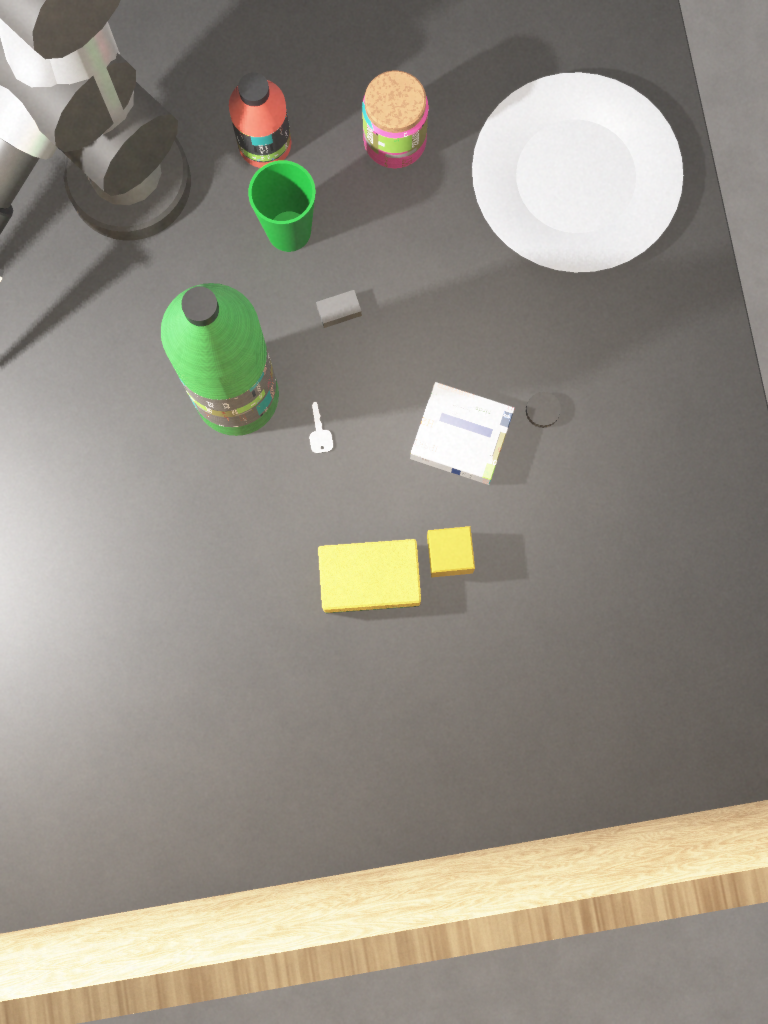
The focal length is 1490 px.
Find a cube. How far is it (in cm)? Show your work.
Position in the image: (450, 551)
Edges: (448, 528), (453, 574)
Apparent size = √((453 - 448)² + (574 - 528)²) = 46 px
Actual size ≈ 4.6 cm
Depth = focal length × actual size / apparent size = 1490 × 4.6 / 46 = 149.0 cm
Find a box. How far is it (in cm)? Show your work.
Position in the image: (462, 433)
Edges: (422, 419), (501, 446)
Apparent size = √((501 - 422)² + (446 - 419)²) = 83 px
Actual size ≈ 8.5 cm
Depth = focal length × actual size / apparent size = 1490 × 8.5 / 83 = 152.6 cm
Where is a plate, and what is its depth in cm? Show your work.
Position in the image: (577, 172)
Edges: (473, 172), (682, 172)
Apparent size = 682 - 473 = 209 px
Actual size ≈ 22.1 cm
Depth = focal length × actual size / apparent size = 1490 × 22.1 / 209 = 157.6 cm
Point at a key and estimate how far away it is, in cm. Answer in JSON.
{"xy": [320, 435], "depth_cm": 154.3}
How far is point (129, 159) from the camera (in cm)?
141.4
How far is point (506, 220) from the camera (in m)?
1.57
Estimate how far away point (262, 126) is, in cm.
150.0
